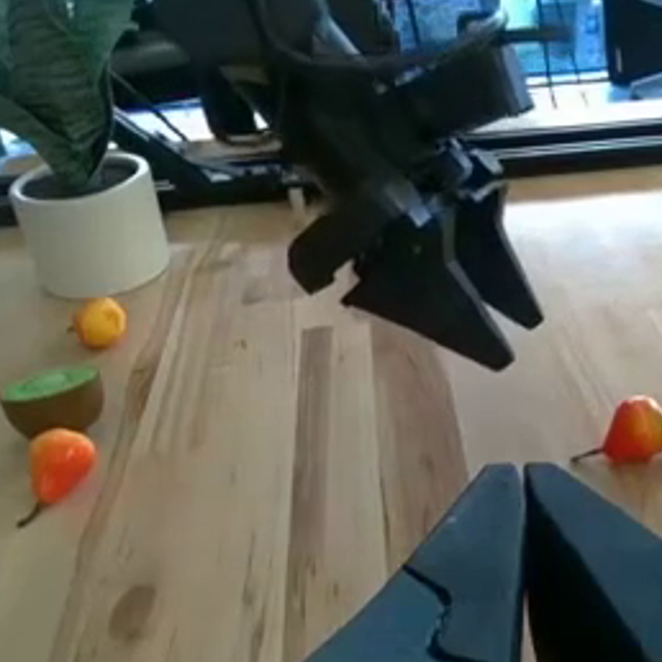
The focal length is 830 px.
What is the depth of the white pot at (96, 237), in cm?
56.1
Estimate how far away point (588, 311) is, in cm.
54.4
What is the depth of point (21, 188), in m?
0.582
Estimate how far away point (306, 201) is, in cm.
72.2
